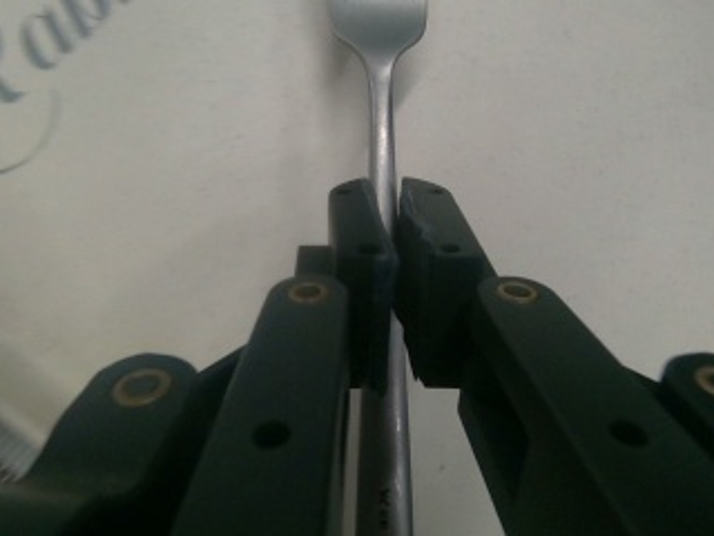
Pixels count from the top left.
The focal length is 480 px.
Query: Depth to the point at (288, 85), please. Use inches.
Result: 5.0
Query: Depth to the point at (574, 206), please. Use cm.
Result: 14.3
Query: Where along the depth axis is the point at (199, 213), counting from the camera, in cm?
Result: 12.0
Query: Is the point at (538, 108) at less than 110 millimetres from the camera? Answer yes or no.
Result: No
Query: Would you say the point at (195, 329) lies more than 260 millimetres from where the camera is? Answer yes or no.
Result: No
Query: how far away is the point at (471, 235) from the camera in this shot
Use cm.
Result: 8.9
